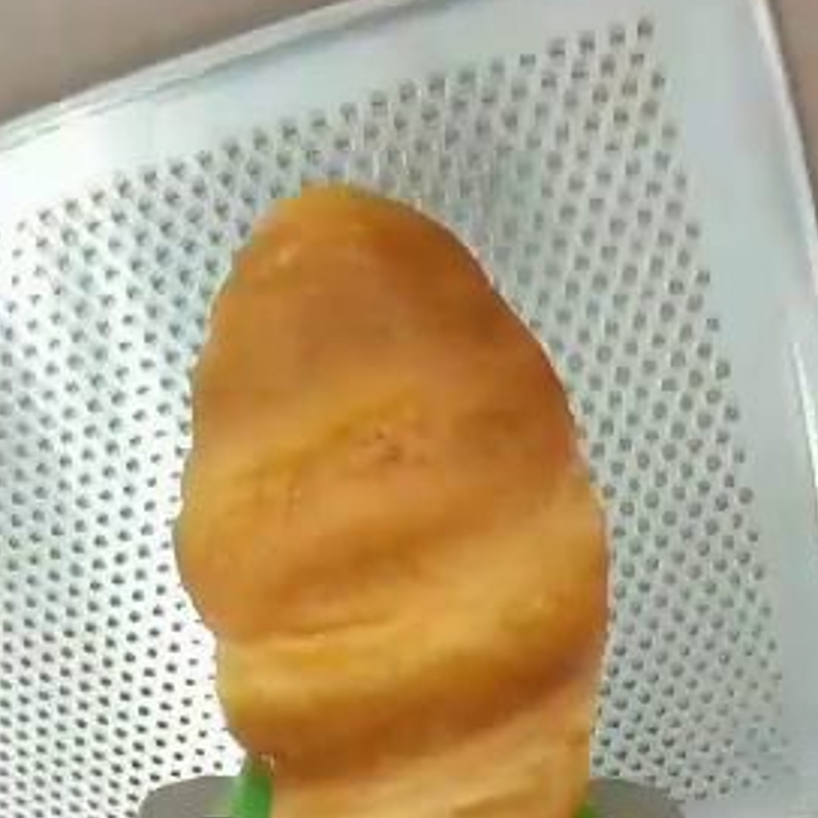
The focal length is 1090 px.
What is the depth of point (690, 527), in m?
0.33
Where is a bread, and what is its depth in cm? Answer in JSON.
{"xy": [392, 524], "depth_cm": 10.0}
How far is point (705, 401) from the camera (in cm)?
31.0
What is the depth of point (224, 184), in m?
0.29
